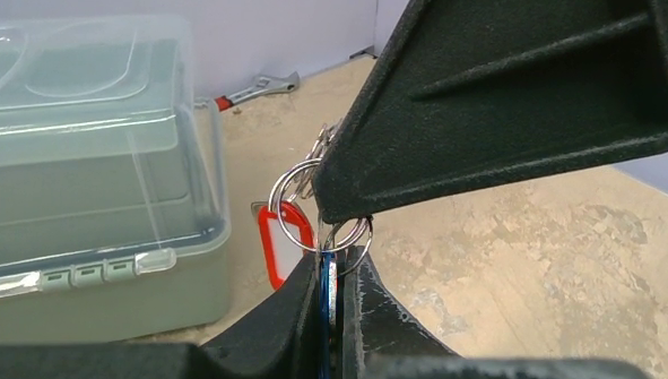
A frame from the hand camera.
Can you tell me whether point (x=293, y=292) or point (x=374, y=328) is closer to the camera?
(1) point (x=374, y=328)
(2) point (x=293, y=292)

1

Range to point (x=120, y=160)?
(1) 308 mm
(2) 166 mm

1

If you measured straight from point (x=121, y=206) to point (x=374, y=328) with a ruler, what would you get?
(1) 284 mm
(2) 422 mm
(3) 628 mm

1

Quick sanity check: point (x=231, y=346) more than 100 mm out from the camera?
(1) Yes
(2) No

2

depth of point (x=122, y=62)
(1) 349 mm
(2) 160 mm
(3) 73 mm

1

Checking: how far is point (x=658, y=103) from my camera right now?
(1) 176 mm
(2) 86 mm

2

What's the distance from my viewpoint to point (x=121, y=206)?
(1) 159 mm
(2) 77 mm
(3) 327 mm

3

